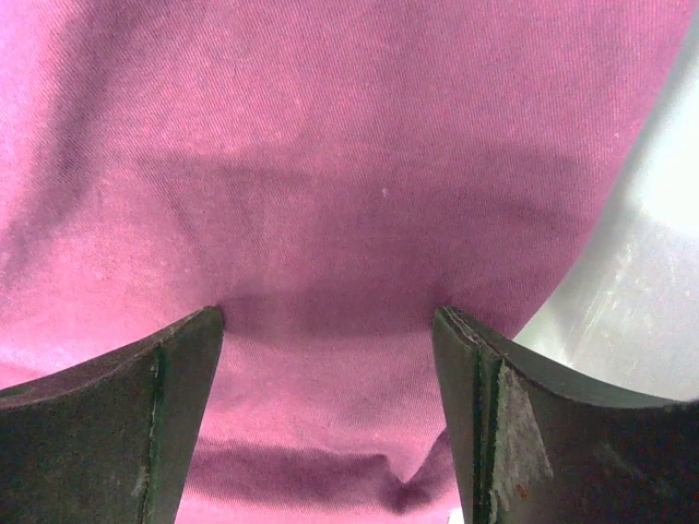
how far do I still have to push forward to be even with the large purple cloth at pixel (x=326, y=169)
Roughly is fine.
0.02 metres

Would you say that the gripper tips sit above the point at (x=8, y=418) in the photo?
Yes

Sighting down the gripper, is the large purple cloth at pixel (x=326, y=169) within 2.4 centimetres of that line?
No

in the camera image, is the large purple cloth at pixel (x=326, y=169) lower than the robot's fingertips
No

